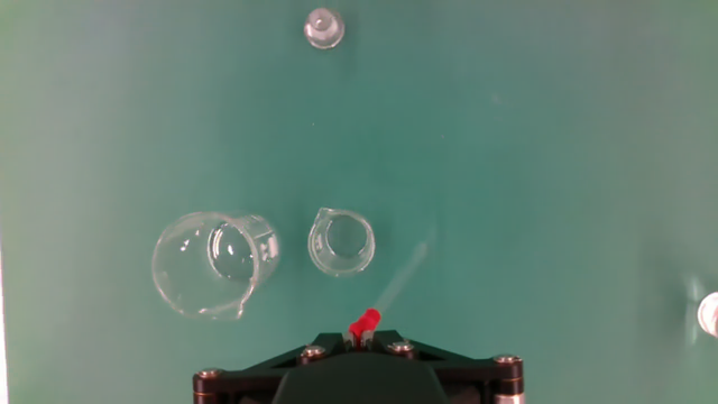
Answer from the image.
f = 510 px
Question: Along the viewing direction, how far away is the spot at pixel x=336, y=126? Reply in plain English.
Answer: That's 51.4 centimetres.

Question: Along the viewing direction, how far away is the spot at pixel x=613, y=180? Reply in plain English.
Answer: That's 50.2 centimetres.

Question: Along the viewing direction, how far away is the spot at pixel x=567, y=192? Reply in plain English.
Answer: That's 50.5 centimetres.

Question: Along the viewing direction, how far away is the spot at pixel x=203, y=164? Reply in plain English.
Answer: That's 52.3 centimetres.

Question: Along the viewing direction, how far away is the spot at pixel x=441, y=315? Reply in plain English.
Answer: That's 52.0 centimetres.

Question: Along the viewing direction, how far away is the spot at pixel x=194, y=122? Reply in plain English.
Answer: That's 52.1 centimetres.

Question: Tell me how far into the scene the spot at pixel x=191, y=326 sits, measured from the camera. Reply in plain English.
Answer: The camera is 53.5 centimetres from the spot at pixel x=191, y=326.

